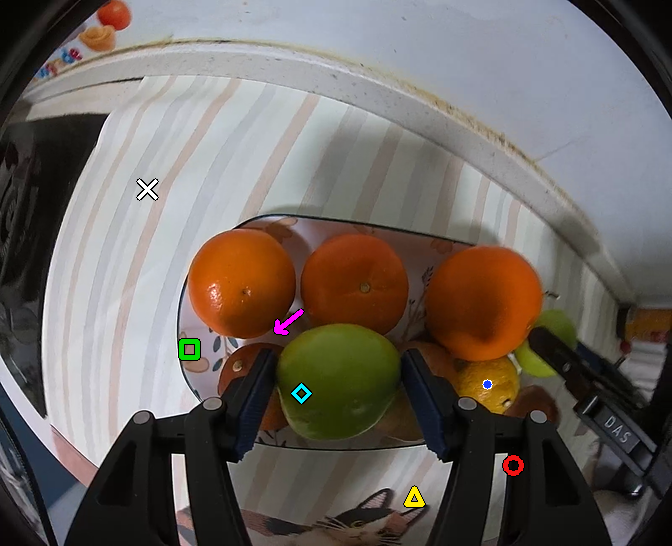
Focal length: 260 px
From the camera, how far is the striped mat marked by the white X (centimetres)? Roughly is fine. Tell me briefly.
Estimated at 17 cm.
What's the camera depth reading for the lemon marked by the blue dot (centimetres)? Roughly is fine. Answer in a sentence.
It's 14 cm away.
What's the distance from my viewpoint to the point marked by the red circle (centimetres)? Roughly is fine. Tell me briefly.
5 cm or so.
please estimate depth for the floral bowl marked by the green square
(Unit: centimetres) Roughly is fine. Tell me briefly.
15 cm or so.
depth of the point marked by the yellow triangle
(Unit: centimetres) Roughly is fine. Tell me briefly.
Roughly 20 cm from the viewpoint.
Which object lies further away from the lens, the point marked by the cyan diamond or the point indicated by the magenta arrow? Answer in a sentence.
My answer is the point indicated by the magenta arrow.
